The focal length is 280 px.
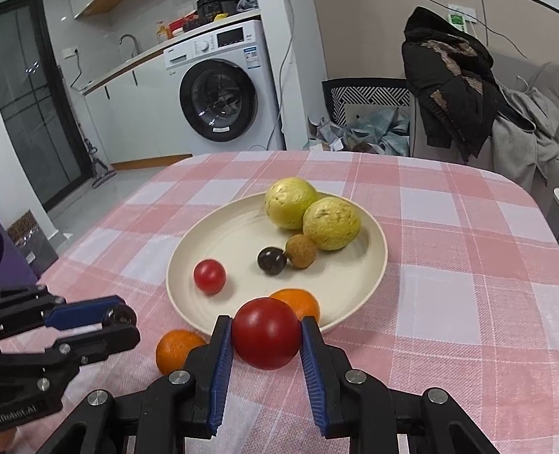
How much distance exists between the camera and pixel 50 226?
1.262 meters

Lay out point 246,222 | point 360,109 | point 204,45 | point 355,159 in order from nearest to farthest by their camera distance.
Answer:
point 246,222 < point 355,159 < point 204,45 < point 360,109

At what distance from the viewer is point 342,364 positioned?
0.082 meters

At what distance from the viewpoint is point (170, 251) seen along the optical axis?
11.98 inches

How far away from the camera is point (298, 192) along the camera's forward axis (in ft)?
0.865

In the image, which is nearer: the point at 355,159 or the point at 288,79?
the point at 355,159

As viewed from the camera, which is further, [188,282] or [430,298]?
[188,282]

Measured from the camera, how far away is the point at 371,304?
20.4cm

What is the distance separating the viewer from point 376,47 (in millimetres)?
1391

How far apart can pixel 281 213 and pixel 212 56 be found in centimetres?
133.6

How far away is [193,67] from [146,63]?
542 millimetres

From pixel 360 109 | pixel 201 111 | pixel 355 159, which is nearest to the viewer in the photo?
pixel 355 159

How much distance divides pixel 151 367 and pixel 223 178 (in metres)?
0.328

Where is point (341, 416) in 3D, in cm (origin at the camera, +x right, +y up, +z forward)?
(1.8, -5.1, 6.1)

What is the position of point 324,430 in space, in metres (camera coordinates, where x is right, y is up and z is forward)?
(0.013, -0.055, 0.060)

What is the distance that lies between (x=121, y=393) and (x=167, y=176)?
0.428 metres

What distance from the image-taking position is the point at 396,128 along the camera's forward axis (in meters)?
1.554

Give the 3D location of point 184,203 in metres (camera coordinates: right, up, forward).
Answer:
(-0.142, 0.037, 0.398)

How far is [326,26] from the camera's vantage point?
141.5cm

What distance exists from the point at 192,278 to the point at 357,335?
157 mm

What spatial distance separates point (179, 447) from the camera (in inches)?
1.87

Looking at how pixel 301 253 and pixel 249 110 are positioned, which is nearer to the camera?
pixel 301 253

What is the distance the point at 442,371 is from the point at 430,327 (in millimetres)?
38
